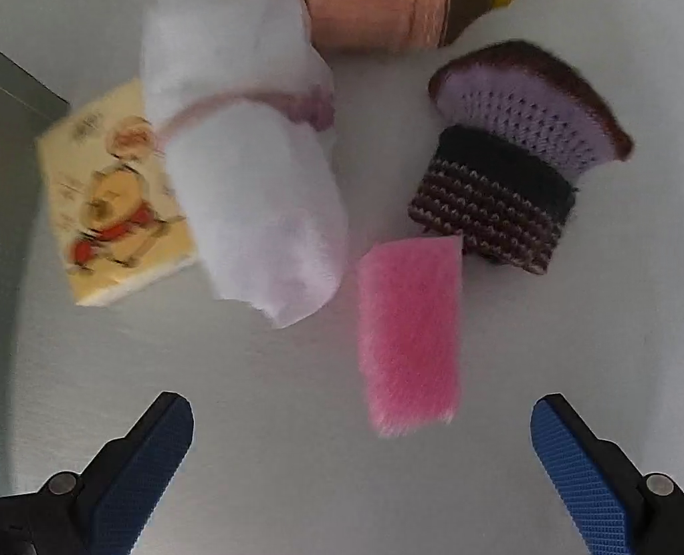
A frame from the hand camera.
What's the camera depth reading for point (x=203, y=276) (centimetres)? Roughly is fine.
14 cm
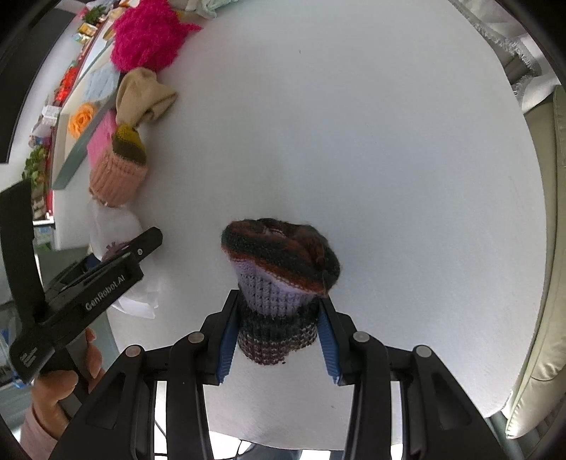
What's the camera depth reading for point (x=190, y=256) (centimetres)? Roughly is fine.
16 cm
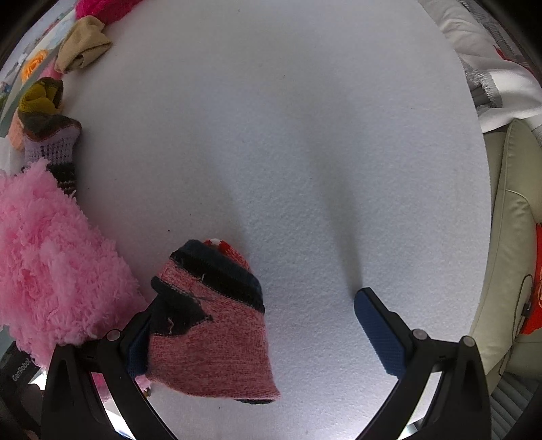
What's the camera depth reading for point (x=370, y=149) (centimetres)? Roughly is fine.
11 cm
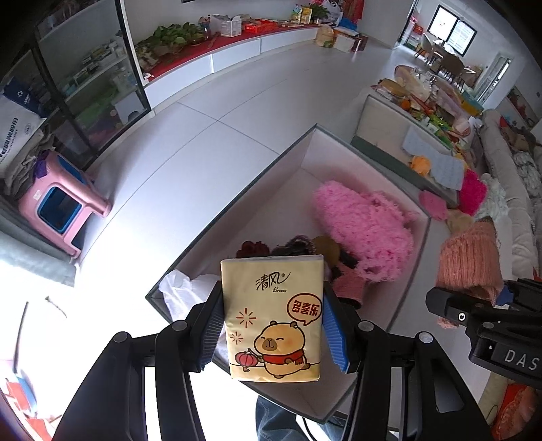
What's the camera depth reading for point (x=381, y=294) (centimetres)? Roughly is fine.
22 cm
